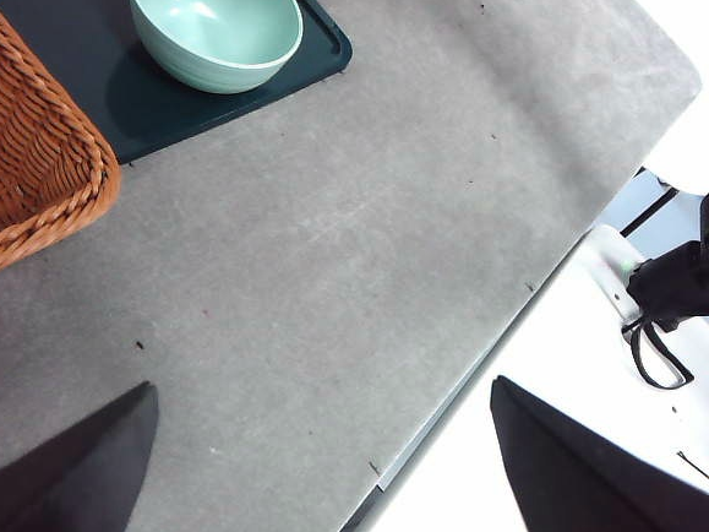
Operator: If we only count the gripper's forward direction, how far is the basket at [11, 150] from the fingertips?
Robot: 20.7 centimetres
Operator: Relative to my gripper, is the basket at [11, 150] on the left or the right?
Robot: Left
Operator: In the camera on the hand, the basket at [11, 150] is how much up or down from the gripper center line?
Robot: Up: 2.0 centimetres
